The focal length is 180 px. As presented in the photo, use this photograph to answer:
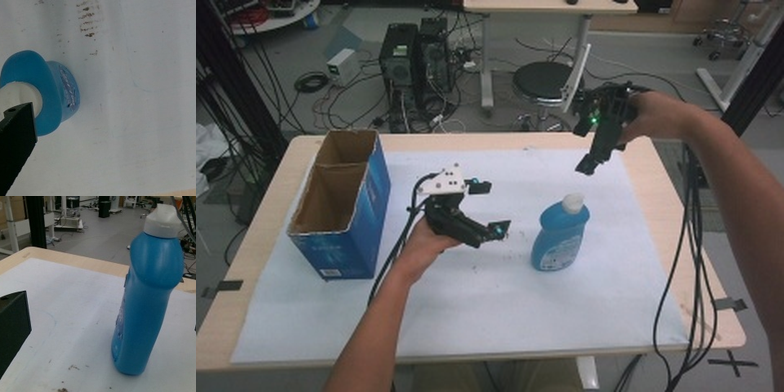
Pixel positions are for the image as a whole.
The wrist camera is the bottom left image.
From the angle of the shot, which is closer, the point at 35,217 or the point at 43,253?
the point at 43,253

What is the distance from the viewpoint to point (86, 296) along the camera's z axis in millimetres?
376

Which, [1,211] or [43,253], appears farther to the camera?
[1,211]

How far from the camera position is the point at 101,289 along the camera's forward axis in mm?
405

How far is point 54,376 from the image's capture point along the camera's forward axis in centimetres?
22.6

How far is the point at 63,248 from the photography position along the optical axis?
93.37 inches

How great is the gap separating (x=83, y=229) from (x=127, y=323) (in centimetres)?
334.2

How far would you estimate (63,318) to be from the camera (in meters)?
0.31

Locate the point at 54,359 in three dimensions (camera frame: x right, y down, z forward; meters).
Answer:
(-0.059, 0.091, 0.245)

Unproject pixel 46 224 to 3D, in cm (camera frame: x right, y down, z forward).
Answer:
(-70.6, -94.0, 240.3)

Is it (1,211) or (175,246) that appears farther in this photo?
(1,211)

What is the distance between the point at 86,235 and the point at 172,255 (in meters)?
2.96

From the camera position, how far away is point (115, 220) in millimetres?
4017

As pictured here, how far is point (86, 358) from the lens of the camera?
252 mm

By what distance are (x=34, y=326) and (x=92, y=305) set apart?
117mm

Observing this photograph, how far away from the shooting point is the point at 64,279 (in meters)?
0.42

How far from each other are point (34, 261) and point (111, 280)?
0.750 ft
